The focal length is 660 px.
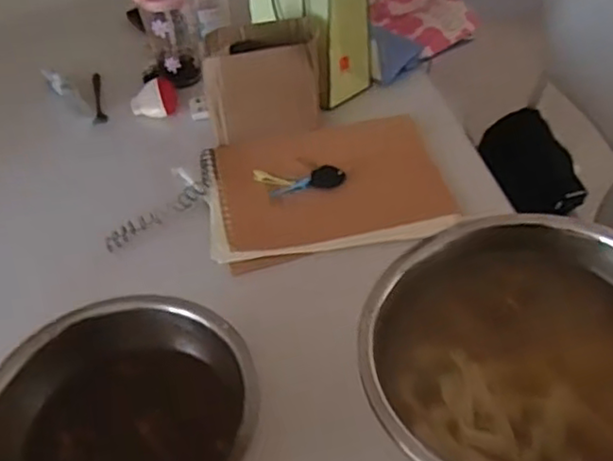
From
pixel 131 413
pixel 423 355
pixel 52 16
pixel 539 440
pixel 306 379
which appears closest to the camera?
pixel 539 440

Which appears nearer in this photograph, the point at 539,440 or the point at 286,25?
the point at 539,440

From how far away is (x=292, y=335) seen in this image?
2.366 ft

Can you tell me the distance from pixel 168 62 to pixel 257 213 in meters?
0.342

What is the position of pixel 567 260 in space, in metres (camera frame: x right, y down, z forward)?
(0.217, 0.025, 0.548)

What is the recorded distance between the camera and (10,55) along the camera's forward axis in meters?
1.742

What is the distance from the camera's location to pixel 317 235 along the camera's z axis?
0.803 meters

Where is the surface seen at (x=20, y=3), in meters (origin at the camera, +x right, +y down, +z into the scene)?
(-0.726, -0.576, 1.732)

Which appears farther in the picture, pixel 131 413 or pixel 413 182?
pixel 413 182

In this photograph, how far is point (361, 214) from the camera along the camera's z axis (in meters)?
0.817

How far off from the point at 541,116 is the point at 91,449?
42.34 inches

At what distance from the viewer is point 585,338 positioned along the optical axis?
1.709 feet

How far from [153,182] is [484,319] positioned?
591mm

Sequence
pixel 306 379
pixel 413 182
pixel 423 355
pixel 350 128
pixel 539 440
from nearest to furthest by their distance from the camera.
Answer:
pixel 539 440 → pixel 423 355 → pixel 306 379 → pixel 413 182 → pixel 350 128

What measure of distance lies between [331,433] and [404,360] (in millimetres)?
193

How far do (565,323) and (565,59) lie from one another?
80.2 cm

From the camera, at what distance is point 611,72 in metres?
1.102

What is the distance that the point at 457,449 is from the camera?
1.558 feet

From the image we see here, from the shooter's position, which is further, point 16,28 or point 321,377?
point 16,28

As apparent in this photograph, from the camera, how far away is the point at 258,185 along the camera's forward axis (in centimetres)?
87.5

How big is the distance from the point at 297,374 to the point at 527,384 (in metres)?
0.266

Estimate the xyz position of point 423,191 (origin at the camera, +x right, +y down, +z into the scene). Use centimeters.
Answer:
(14.6, -4.8, 82.8)

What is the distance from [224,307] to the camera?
0.738 metres
